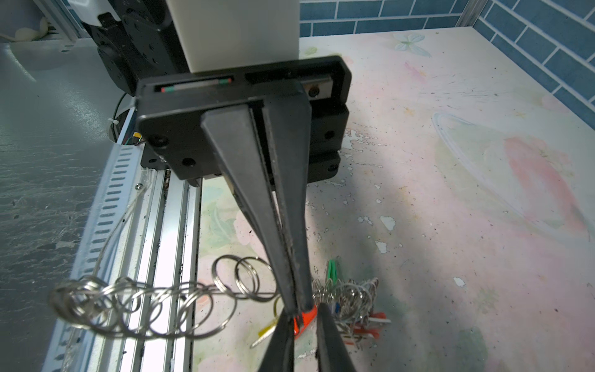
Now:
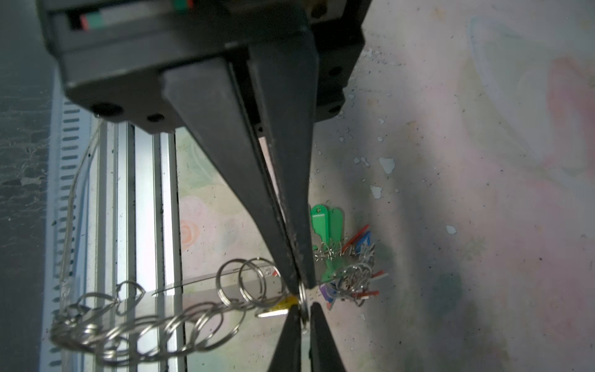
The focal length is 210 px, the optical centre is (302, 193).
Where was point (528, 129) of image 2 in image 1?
[503, 189]
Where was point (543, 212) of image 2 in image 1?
[541, 262]
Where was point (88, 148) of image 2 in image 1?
[123, 215]
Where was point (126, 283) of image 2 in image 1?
[134, 349]
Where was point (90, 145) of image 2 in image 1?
[126, 212]
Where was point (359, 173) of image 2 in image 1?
[364, 230]
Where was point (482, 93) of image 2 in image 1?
[456, 163]
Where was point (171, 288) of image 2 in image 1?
[180, 355]
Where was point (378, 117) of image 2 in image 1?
[374, 184]
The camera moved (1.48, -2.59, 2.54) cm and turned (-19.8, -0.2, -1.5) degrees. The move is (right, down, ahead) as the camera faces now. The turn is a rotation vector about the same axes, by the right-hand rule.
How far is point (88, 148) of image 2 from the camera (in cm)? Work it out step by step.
Same point in image 1: (123, 215)
Lens distortion: small
Corrected for the turn = (123, 215) rotated by (19.8, 0.2, 1.5) degrees = (120, 136)
Shift in x = 120 − 88 = 32 px
Pixels from centre = 120 − 302 = -182 px
Depth = (focal length × move right − pixels from centre × move ahead) ÷ shift = (210 × 1.48 − (-182) × 2.54) ÷ 32 = (310.8 − (-462.28)) ÷ 32 = 773.08 ÷ 32 = 24.2 cm
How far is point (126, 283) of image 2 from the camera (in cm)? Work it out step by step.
Same point in image 1: (134, 349)
Lens distortion: small, but non-square pixels can throw off triangulation
Depth by eye ≈ 21.8 cm
